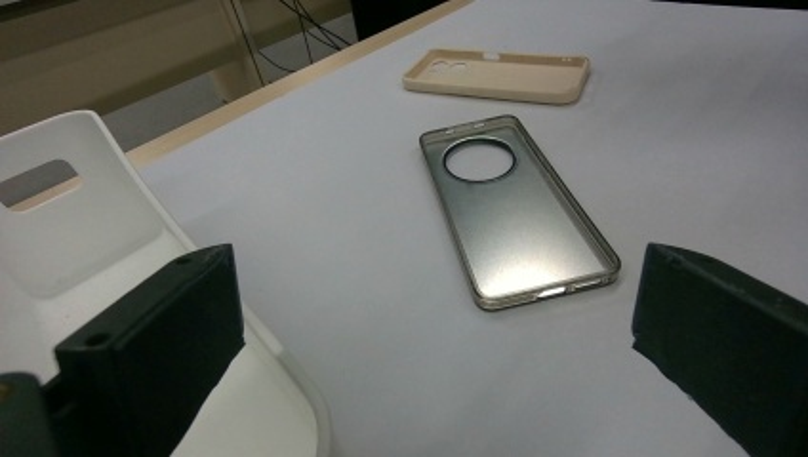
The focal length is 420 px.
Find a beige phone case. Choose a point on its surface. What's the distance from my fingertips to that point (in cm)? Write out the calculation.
Where the fingertips would meet: at (438, 256), depth ≈ 11.4 cm
Beige phone case: at (500, 75), depth ≈ 40.7 cm
Ahead = object depth − fingertip depth = 40.7 − 11.4 = 29.3 cm
Right of the fingertips ≈ 8.6 cm
Down from the fingertips ≈ -15.9 cm
Distance = √(ahead² + right² + down²) = √(29.3² + 8.6² + (-15.9)²) = 34.4 cm
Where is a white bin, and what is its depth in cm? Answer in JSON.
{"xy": [86, 223], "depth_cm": 26.6}
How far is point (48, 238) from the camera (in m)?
0.257
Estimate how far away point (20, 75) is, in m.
1.212
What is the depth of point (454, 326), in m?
0.213
